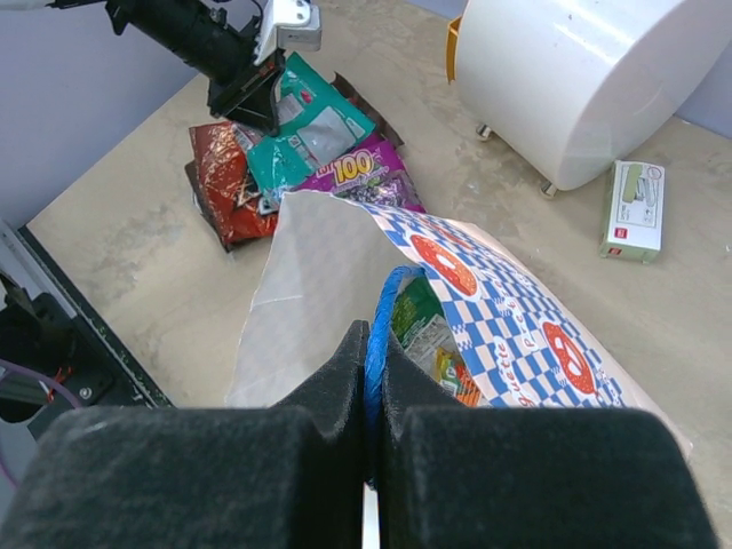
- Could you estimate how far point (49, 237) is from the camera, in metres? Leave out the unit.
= 0.69
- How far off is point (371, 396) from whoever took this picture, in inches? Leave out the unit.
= 3
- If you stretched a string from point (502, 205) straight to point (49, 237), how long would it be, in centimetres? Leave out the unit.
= 68
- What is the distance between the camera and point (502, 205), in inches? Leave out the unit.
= 23
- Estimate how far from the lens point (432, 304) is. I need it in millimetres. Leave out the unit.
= 492
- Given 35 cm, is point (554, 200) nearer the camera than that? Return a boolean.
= False
